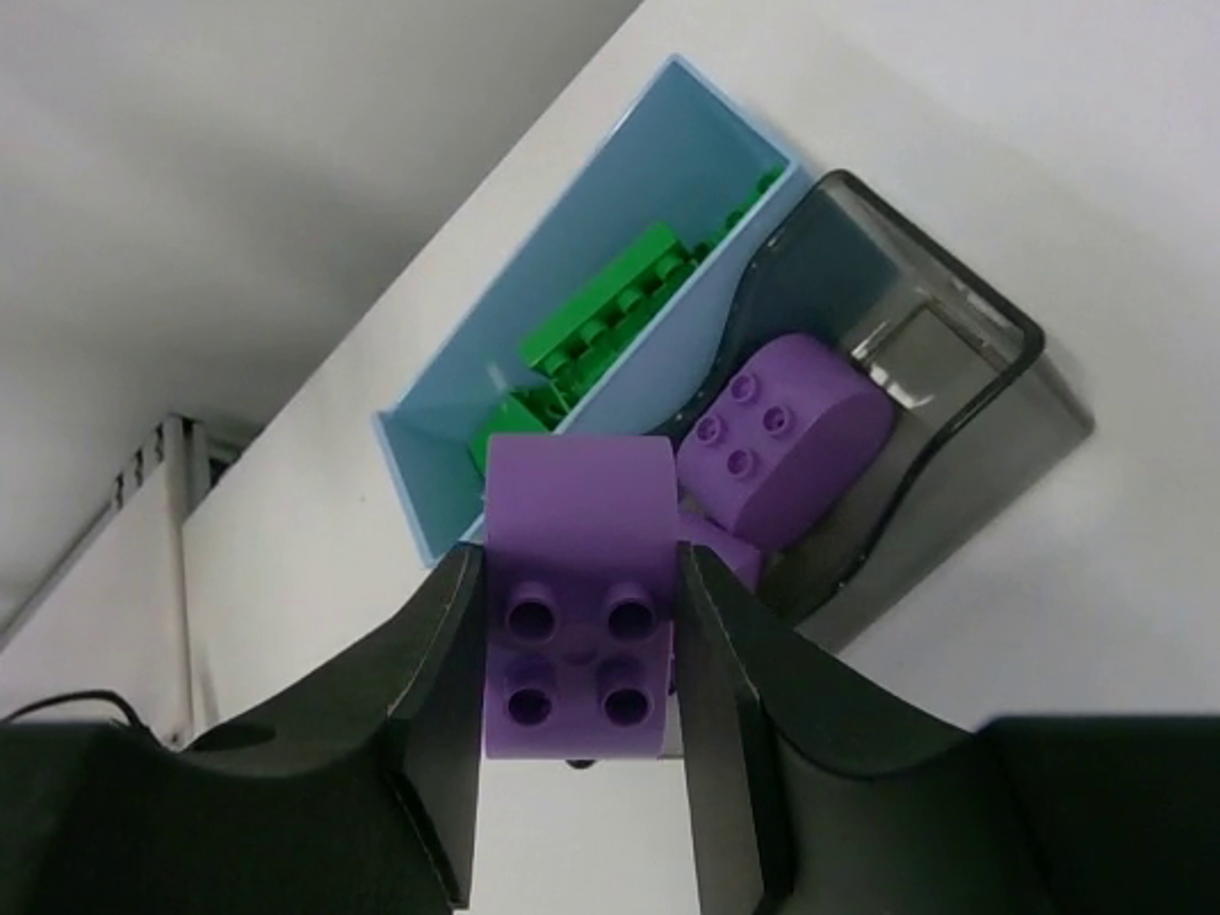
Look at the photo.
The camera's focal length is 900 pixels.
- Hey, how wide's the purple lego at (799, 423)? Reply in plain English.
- Probably around 2.4 inches.
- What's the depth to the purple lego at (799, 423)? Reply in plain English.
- Estimated at 9.9 inches.
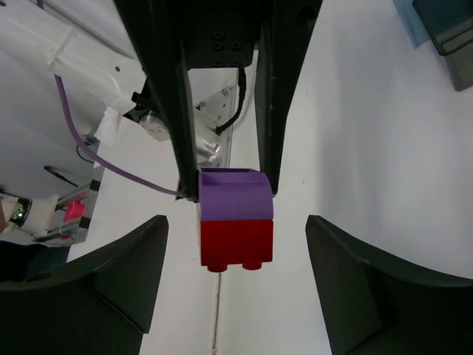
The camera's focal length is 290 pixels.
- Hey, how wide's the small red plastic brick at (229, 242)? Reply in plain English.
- Probably around 0.7 inches.
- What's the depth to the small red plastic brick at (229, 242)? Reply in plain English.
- Estimated at 4.9 inches.
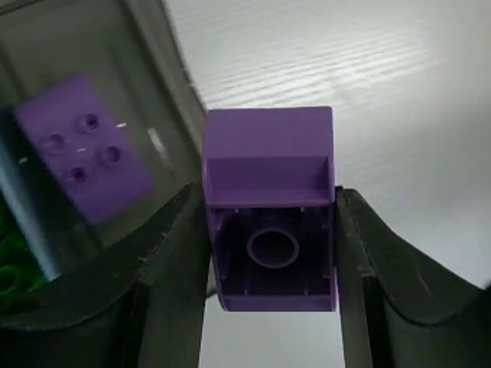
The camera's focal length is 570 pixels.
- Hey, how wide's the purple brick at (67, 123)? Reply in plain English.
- Probably around 1.3 inches.
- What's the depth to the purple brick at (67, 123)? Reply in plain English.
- Estimated at 9.3 inches.
